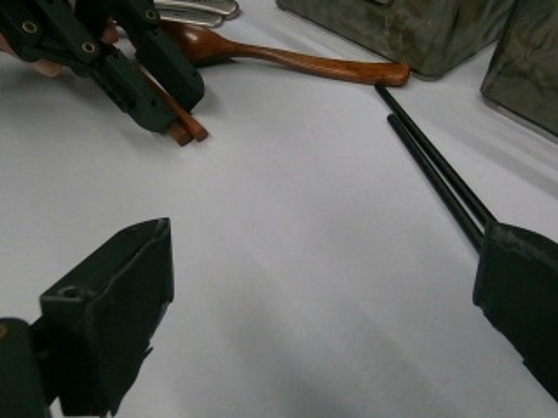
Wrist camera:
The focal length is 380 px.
Q1. Okay, how far behind the spot at pixel (114, 387) does the black chopsticks at pixel (436, 164) sit (centimetres)? Round it.
A1. 11 centimetres

Q2. Estimate depth: the spot at pixel (272, 323). Answer in centimetres. Round it.
A2. 14 centimetres

Q3. depth of the spot at pixel (396, 269)
Answer in centimetres. Round it.
A3. 15 centimetres

